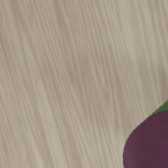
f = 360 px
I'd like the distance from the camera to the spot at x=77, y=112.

39.1 cm

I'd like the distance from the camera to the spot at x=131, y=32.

34.6 cm

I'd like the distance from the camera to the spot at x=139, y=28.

34.1 cm

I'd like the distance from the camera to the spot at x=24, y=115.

42.3 cm

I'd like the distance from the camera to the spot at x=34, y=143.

42.4 cm

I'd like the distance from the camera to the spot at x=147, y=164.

19.4 cm

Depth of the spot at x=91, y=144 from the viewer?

39.0 cm

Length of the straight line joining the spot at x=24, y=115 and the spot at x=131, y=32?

15.9 cm

